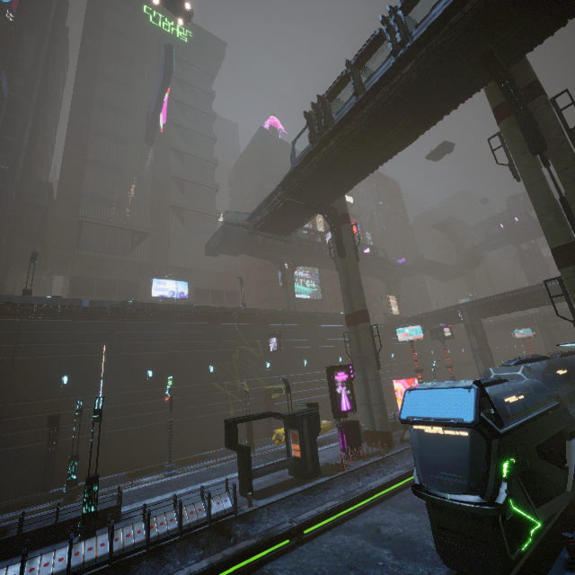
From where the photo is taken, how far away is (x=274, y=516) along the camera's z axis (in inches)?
529

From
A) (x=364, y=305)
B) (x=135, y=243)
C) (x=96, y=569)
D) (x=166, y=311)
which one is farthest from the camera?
(x=135, y=243)

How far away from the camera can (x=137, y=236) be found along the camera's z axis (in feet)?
145

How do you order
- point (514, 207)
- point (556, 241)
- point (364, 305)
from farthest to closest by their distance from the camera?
point (514, 207) → point (364, 305) → point (556, 241)

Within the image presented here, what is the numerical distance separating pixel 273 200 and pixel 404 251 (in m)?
62.5

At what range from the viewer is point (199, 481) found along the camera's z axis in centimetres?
1817

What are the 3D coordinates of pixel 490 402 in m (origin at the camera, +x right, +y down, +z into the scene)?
(6.57, 3.75, 9.33)

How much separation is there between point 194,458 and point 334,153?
26.7 meters

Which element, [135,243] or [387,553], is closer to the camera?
[387,553]

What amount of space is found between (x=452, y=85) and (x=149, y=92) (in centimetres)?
5617

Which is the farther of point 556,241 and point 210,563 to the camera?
point 556,241

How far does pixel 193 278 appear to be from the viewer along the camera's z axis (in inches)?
1887

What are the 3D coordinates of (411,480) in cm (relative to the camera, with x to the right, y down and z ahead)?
(726, 1132, 1689)

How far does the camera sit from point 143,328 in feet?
86.2

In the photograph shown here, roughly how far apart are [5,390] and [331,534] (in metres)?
23.3

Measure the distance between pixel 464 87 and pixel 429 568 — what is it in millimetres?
22565

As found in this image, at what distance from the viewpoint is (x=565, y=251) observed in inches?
539

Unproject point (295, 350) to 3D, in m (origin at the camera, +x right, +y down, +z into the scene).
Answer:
(0.94, 7.76, 35.22)

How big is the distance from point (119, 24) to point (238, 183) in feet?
114

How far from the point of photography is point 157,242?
45.2m

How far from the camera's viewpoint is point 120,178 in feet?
148

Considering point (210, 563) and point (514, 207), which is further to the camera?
point (514, 207)

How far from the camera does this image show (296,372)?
34.7 metres
